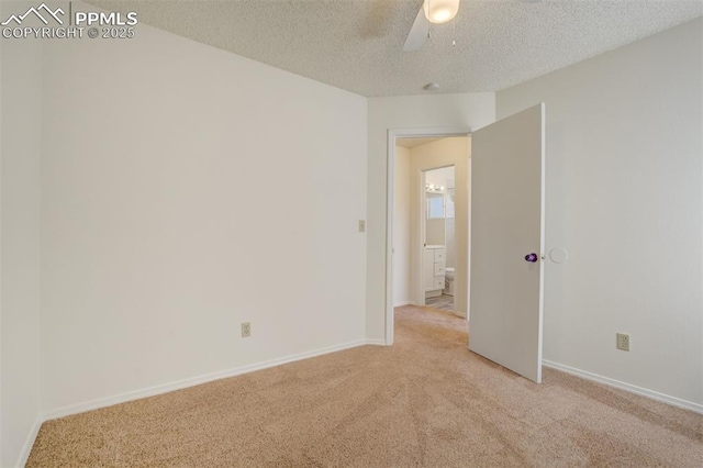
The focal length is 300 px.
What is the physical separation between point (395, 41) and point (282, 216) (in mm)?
1532

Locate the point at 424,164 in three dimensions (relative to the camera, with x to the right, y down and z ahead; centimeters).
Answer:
(111, -106, 457)

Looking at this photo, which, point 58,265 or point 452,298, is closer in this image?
point 58,265

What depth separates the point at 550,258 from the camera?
2496 mm

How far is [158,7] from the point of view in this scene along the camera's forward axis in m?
1.79

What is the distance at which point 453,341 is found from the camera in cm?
304

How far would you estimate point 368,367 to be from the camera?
2.42 m

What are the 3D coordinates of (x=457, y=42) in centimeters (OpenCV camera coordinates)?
(73, -132, 208)

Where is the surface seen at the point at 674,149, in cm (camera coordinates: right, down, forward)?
(209, -54, 195)

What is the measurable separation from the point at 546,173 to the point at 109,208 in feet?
10.5

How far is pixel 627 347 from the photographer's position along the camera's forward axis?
6.96ft

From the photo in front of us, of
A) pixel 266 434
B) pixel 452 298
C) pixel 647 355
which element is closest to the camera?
pixel 266 434

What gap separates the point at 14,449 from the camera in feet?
4.28

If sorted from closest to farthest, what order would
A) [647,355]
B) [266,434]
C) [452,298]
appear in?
[266,434] → [647,355] → [452,298]

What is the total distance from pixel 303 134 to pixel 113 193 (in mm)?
1427

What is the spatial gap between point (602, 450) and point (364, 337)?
6.05 ft

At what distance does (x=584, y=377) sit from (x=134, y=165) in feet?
11.6

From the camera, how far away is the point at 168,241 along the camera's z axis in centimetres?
203

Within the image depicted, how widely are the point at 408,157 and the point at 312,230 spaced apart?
109 inches

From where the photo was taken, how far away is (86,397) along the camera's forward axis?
179 cm

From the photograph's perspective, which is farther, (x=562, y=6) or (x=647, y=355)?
(x=647, y=355)

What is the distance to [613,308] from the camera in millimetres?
2186

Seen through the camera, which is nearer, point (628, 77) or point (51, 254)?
point (51, 254)
